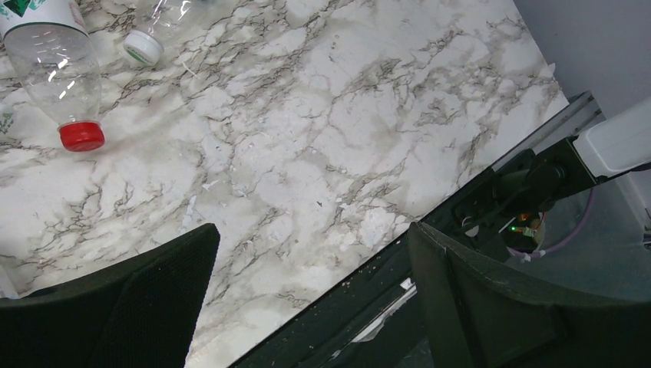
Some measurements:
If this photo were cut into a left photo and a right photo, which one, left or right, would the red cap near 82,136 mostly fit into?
left

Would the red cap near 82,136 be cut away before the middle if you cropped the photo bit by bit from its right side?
no

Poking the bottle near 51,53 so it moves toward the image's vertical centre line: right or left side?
left

